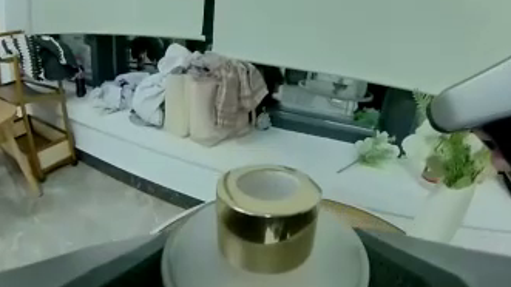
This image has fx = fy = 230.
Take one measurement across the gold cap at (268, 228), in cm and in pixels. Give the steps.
Physical size ≈ 4.0 cm
Endpoints: (268, 165), (268, 272)
Size in pixels = 272 - 165 = 107 px
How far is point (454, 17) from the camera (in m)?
0.65
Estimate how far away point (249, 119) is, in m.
1.05
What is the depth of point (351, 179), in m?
0.76
